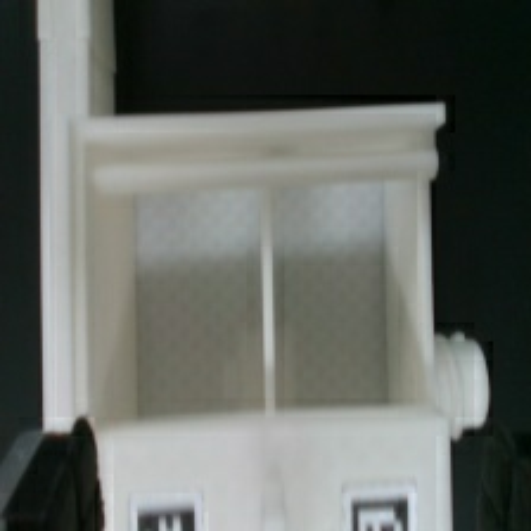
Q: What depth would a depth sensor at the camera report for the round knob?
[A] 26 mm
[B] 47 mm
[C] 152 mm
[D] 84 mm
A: C
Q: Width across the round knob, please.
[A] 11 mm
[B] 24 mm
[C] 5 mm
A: B
